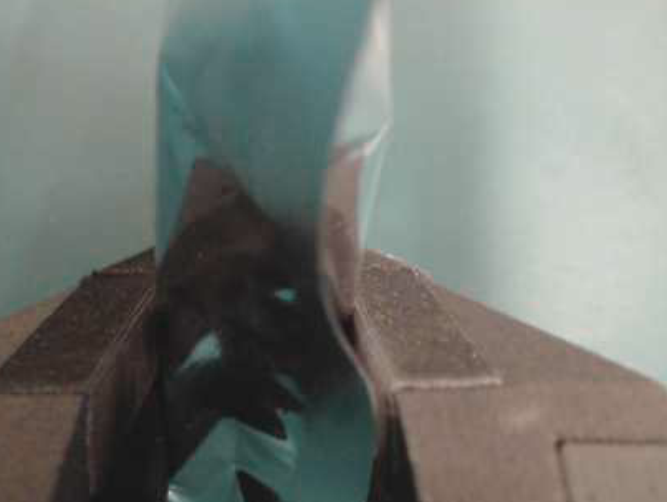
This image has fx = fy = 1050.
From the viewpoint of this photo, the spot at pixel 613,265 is 7.8 inches away.
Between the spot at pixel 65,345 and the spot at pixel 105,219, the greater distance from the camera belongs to the spot at pixel 105,219.
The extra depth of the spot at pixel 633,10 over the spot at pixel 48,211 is 1.4 inches.
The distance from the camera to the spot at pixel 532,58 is 8.2 inches.
